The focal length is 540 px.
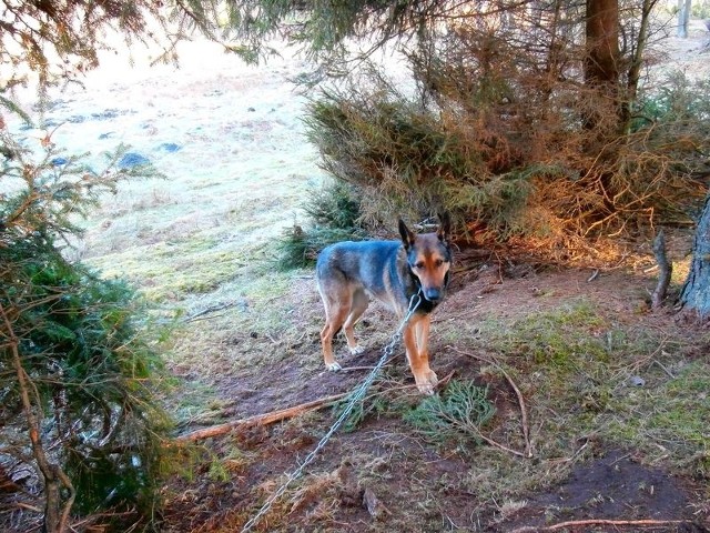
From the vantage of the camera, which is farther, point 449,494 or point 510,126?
point 510,126

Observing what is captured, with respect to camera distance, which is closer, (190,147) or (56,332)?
(56,332)

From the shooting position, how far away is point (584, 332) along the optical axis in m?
4.67

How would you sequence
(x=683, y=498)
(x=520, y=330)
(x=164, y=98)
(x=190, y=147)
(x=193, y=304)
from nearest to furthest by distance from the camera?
1. (x=683, y=498)
2. (x=520, y=330)
3. (x=193, y=304)
4. (x=190, y=147)
5. (x=164, y=98)

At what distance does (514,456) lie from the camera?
348 cm

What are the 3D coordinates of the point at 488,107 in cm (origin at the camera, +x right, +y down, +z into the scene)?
(156, -186, 627)

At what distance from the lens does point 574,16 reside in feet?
21.3

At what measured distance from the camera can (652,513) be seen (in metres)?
2.85

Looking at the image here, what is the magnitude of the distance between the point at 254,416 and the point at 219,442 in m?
0.36

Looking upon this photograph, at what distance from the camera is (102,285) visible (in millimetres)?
3338

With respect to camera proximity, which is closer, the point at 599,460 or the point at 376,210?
the point at 599,460

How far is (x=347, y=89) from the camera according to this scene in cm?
694

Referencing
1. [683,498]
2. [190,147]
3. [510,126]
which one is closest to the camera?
[683,498]

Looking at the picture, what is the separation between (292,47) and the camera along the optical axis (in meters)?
7.57

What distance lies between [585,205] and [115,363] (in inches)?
232

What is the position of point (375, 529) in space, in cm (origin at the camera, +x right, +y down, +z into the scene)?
(12, 151, 308)

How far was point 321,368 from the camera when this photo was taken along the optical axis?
556 centimetres

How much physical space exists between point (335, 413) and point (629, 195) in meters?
4.86

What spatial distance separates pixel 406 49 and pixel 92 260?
30.0 feet

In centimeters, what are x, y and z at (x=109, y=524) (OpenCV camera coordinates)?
(-144, 151, 313)

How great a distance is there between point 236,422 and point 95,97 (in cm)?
2839

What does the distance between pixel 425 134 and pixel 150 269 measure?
22.3ft

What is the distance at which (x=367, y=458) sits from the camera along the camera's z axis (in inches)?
145
